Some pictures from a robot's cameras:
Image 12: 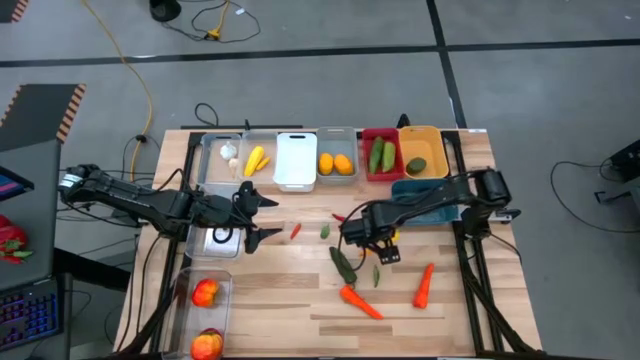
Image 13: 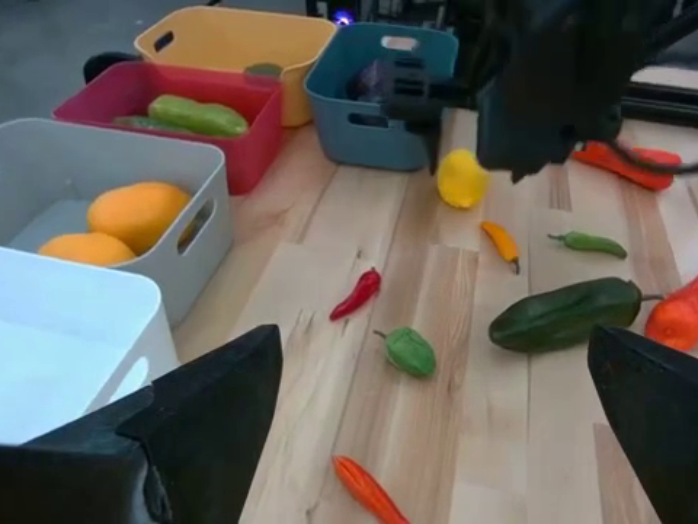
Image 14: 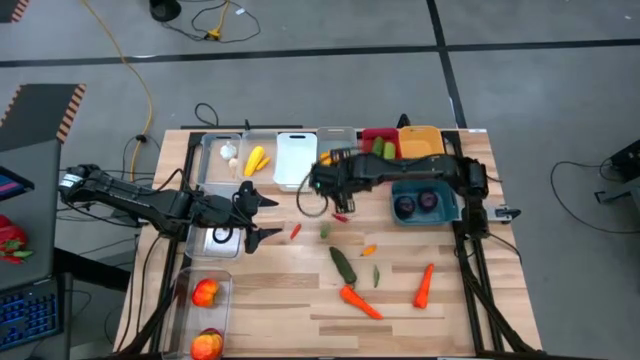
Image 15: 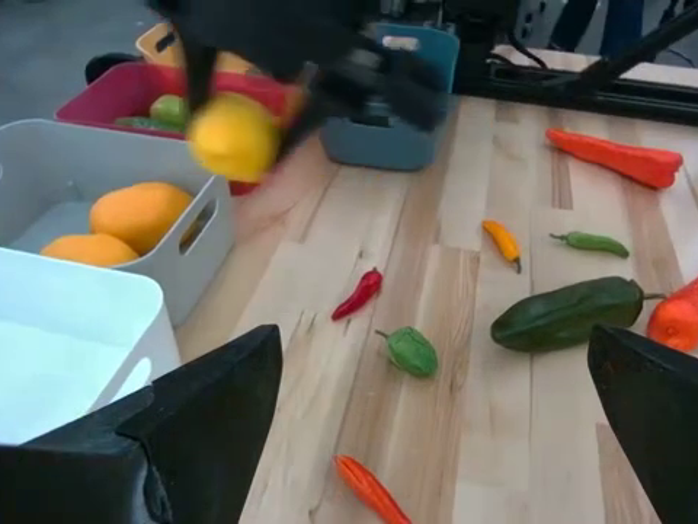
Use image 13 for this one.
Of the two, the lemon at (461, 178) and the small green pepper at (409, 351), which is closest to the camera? the small green pepper
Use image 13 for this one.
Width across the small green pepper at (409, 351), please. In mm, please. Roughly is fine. 27 mm
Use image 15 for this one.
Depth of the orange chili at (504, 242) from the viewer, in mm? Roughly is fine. 415 mm
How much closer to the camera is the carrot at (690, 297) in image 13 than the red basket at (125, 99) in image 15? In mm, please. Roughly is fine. 152 mm
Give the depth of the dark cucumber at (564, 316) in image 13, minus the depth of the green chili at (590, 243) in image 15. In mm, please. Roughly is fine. -84 mm
